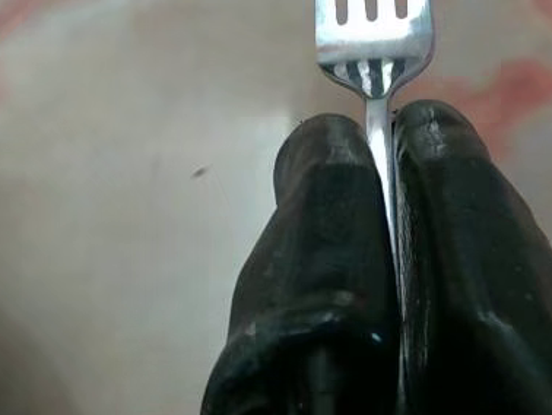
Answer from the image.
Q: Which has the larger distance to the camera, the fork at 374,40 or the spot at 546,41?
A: The spot at 546,41.
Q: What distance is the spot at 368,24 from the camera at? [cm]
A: 11.5 cm.
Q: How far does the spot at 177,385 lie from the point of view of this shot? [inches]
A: 4.7 in.
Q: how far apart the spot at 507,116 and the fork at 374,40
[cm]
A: 5.5 cm.
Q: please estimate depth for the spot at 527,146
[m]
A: 0.145 m.
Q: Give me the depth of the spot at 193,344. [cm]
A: 12.4 cm.
